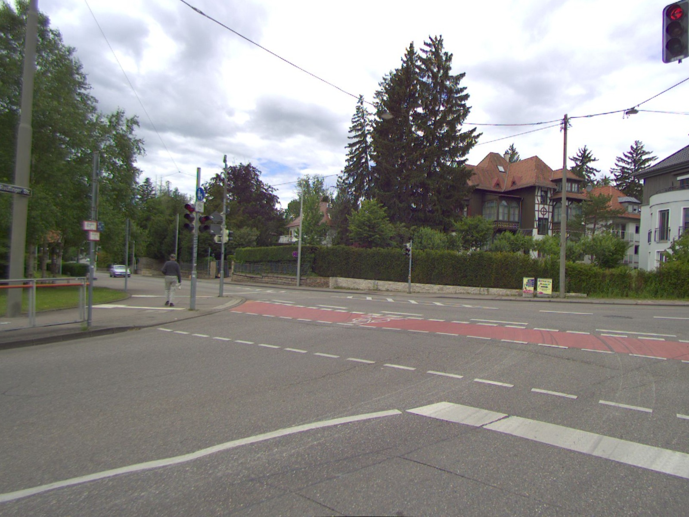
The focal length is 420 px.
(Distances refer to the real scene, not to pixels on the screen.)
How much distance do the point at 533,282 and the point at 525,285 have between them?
60.7 inches

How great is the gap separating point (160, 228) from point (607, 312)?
63304 mm

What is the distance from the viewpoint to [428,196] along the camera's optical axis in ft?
133

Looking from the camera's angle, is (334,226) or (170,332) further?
(334,226)

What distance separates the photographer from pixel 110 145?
70.6ft

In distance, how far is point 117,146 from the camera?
21095mm

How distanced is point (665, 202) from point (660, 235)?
2.45m

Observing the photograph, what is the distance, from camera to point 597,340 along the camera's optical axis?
309 inches

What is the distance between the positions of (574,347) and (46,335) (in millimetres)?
9860

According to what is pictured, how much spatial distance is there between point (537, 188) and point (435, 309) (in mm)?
42988

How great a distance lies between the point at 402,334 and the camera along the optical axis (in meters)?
8.54

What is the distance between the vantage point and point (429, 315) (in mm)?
11646

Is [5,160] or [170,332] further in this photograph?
[5,160]

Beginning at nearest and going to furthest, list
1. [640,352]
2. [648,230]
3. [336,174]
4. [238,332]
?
[640,352] < [238,332] < [648,230] < [336,174]

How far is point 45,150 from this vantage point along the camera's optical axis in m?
18.2

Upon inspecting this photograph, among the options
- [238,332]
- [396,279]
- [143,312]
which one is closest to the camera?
[238,332]

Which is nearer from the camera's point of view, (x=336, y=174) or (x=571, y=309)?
(x=571, y=309)

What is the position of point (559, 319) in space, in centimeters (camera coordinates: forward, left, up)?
(1077, -561, -154)

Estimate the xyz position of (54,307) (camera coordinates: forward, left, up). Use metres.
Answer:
(12.29, 8.07, -1.33)

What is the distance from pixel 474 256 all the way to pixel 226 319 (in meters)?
19.9

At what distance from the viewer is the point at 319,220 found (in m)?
62.3

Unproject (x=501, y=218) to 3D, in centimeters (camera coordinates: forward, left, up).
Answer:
(5069, -1915, 473)

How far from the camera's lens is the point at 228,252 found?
51.6 meters
